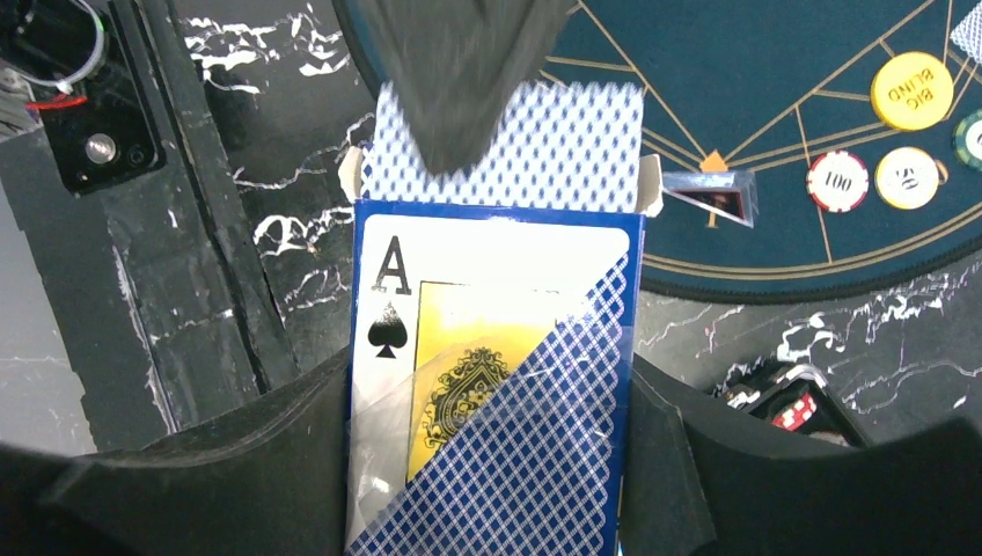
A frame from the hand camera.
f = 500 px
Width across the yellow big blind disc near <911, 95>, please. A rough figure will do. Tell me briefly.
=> Looks like 5 centimetres.
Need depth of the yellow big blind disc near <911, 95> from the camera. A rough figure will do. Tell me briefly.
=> 33 centimetres or so.
